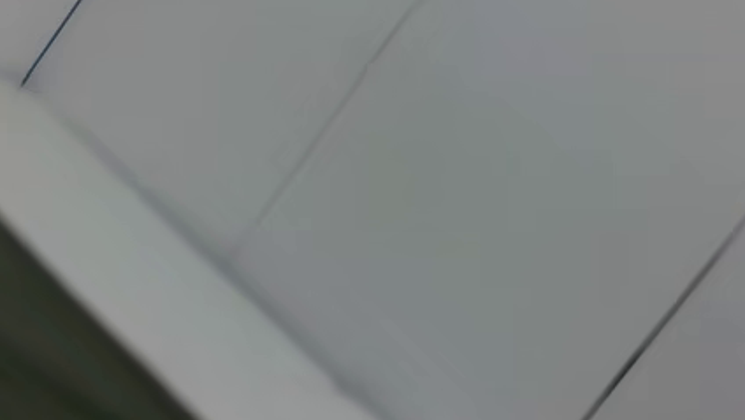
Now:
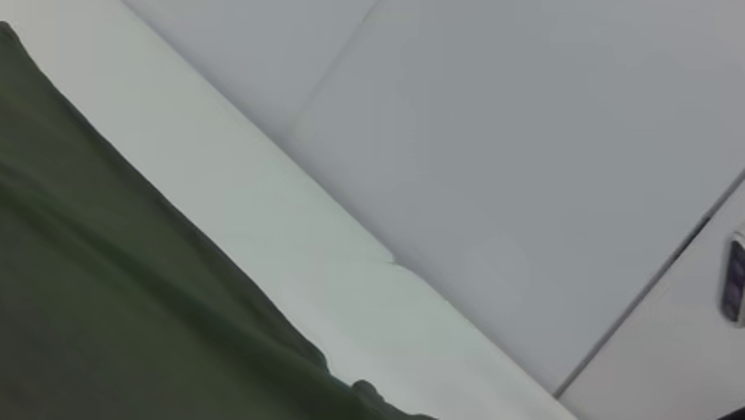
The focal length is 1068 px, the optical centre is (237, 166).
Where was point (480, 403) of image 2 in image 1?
out of view
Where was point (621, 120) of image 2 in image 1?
[554, 250]
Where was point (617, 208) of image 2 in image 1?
[553, 336]
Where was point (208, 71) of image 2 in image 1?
[156, 195]
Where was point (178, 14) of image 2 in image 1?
[127, 140]
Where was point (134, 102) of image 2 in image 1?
[79, 227]
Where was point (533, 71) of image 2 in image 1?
[470, 200]
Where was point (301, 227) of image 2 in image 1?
[243, 353]
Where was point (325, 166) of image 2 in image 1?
[270, 291]
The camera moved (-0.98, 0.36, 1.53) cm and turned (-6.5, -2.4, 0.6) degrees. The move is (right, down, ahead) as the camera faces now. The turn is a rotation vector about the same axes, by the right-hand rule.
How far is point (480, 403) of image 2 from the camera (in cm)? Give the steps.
Match in image 1: out of view, so can't triangulate
Estimated depth: about 78.4 cm
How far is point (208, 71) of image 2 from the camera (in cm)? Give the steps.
Match in image 1: (156, 195)
Lens distortion: small
Without the rotation = (156, 195) rotated by (6.5, 2.4, -0.6) degrees = (200, 74)
Disparity in x = 200 - 208 = -8 px, too small to triangulate
Estimated depth: about 118.8 cm
